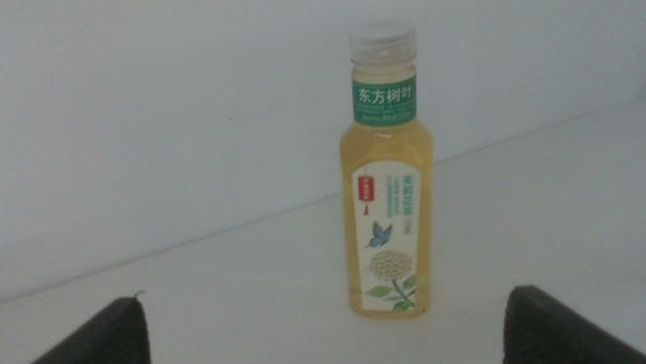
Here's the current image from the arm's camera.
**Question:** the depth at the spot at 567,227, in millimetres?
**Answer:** That's 515mm.

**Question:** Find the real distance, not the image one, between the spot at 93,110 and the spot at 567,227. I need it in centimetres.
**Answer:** About 41.0cm apart.

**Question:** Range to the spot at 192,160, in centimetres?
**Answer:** It's roughly 51.5cm from the lens.

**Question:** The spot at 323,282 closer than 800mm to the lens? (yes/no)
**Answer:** yes

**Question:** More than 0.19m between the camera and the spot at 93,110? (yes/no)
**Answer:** yes

